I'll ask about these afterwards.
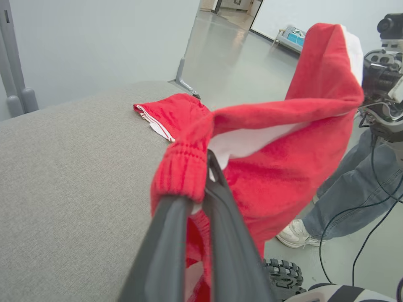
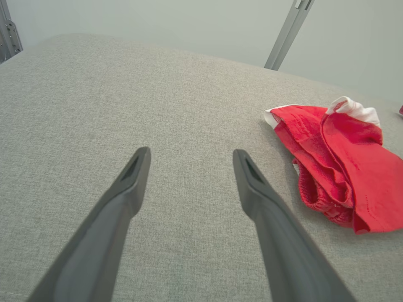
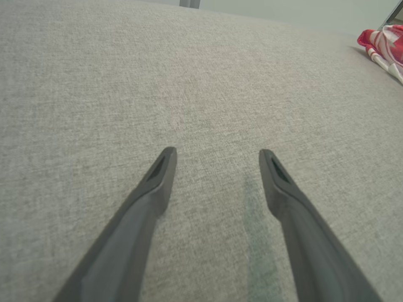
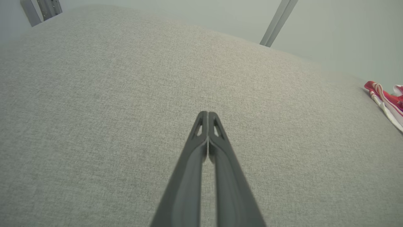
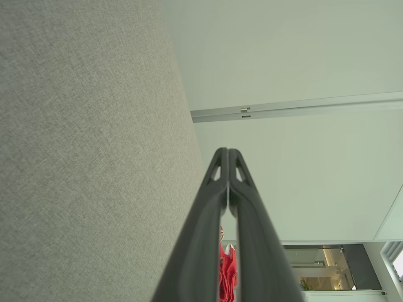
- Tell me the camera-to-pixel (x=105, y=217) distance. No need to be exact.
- about 0.18 m
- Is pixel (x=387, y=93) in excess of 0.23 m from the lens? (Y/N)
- Y
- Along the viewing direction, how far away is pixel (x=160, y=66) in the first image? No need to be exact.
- about 1.15 m
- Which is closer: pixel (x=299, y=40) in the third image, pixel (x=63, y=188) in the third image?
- pixel (x=63, y=188) in the third image
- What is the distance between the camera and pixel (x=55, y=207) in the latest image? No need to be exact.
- about 0.14 m
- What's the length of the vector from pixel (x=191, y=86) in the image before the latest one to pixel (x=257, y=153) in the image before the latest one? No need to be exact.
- about 0.13 m
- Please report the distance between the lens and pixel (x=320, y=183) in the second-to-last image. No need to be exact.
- about 0.18 m
